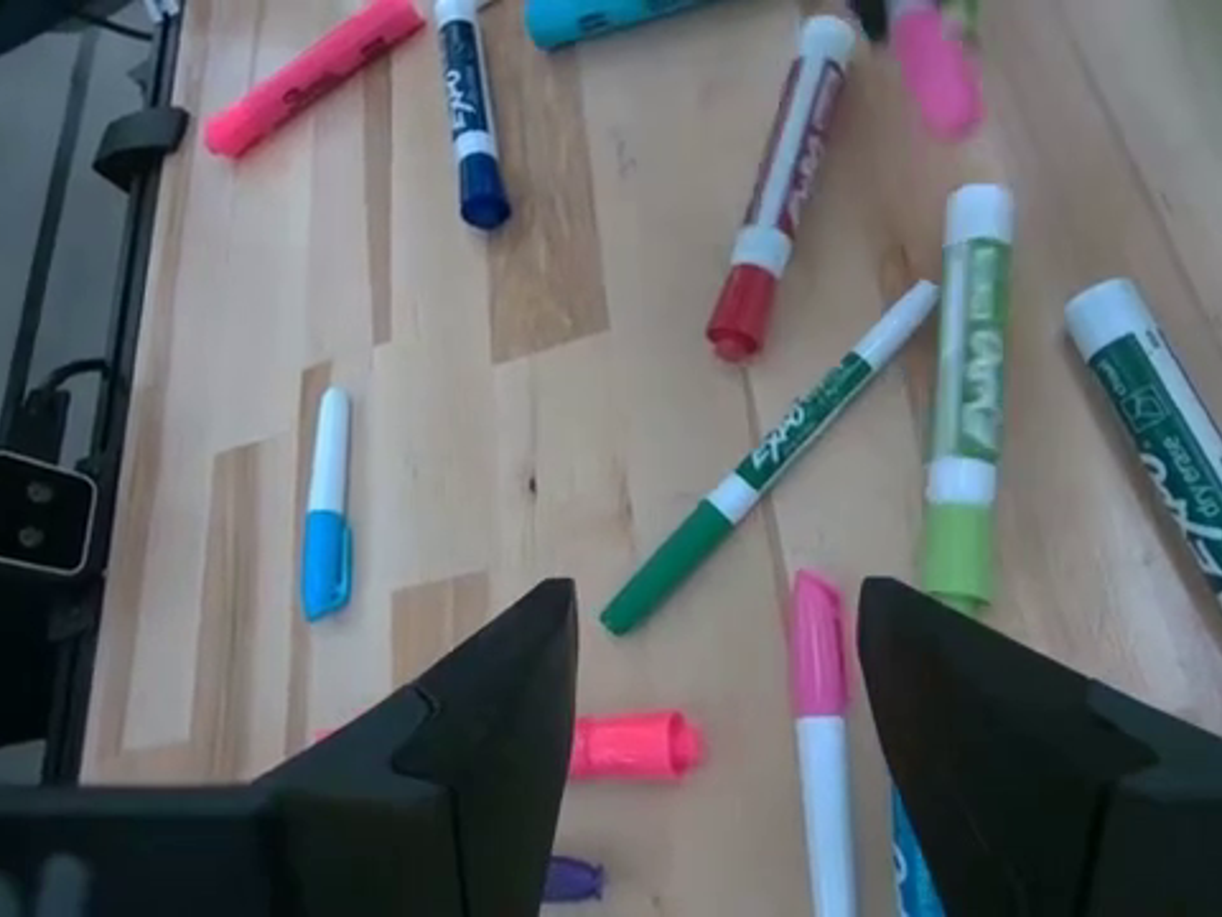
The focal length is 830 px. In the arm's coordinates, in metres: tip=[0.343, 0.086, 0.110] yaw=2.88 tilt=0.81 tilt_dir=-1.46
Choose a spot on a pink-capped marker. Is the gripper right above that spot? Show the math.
Pink-capped marker: pixel (815, 668)
Spot straight below the gripper: (844, 696)
Offset right in the picture ≈ -0.006 m
Offset up in the picture ≈ 0.008 m
Picture right, in the arm's axes = (cos(yaw), sin(yaw)) = (cos(2.88), sin(2.88)) = (-0.966, 0.259)
Picture up, in the arm's axes = (-sin(yaw), cos(yaw)) = (-0.259, -0.966)
Move = offset right × picture right + offset up × picture up = -0.006 × (-0.966, 0.259) + 0.008 × (-0.259, -0.966) = (0.004, -0.009) m
Goal = tip + move = (0.343, 0.086) + (0.004, -0.009) = (0.347, 0.077) m
Length of the move = √(0.004² + (-0.009)²) = 0.010 m
Lined up (within 0.02 m)? 0.010 < 0.02, so yes
